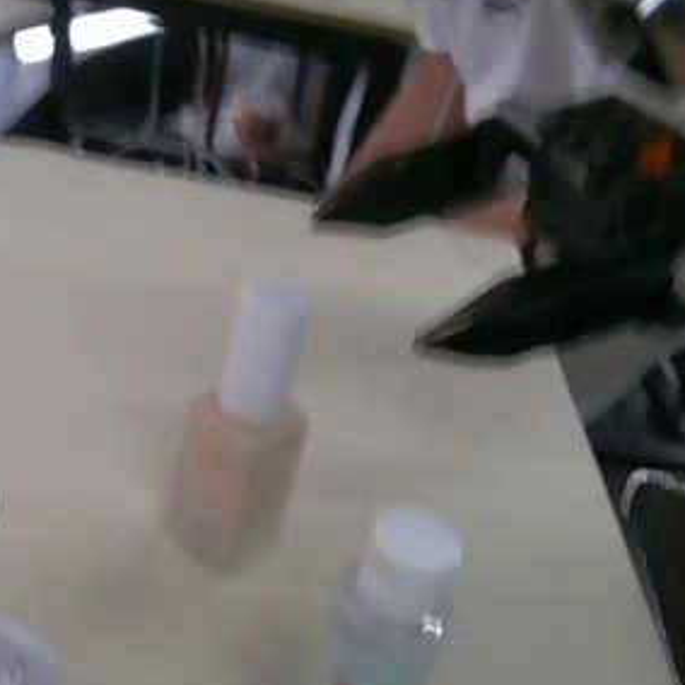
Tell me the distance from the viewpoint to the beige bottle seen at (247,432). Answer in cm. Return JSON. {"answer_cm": 34.4}
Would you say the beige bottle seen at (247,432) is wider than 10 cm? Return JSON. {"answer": false}
